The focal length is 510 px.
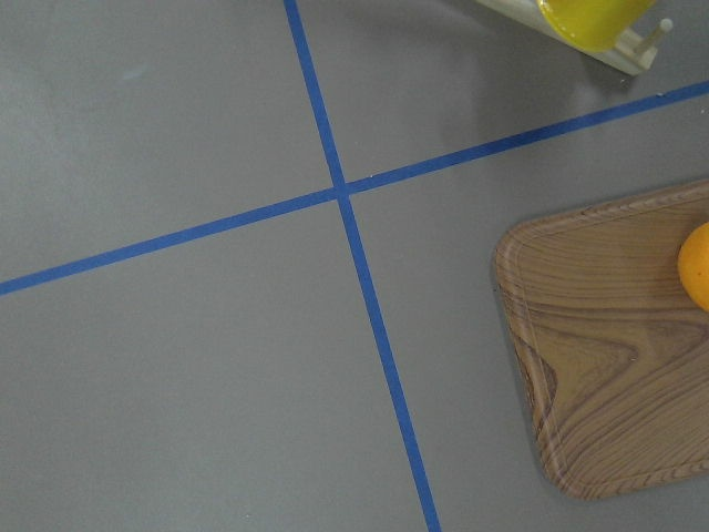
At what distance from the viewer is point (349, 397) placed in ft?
1.37

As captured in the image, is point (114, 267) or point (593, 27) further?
point (114, 267)

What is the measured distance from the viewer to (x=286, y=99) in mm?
425

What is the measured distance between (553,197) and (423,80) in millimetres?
142

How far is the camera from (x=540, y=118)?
415 mm

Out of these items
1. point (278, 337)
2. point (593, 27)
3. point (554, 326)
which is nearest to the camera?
point (593, 27)

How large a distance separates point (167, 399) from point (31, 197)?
0.21m

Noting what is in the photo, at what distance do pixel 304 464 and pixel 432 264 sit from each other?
19.3 centimetres

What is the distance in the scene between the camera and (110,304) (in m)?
0.43

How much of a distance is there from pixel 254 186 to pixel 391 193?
0.11 meters

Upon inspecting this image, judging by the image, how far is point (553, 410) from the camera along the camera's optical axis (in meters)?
0.39

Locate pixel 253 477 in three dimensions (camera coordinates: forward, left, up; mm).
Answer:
(419, 83, -170)

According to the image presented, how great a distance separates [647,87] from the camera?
0.41 metres

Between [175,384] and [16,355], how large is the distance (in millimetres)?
139

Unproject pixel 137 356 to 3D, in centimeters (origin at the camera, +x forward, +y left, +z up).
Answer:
(42.6, 17.9, -7.3)

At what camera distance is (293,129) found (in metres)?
0.42

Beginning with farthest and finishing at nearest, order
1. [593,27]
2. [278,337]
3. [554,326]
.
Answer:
[278,337]
[554,326]
[593,27]

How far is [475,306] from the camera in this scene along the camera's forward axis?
413mm

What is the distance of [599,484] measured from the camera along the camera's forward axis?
391 millimetres

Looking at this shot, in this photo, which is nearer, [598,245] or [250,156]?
[598,245]

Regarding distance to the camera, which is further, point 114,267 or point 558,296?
point 114,267

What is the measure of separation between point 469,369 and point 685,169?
0.23 meters

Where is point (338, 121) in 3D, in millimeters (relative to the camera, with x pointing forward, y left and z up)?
(423, 13, 121)
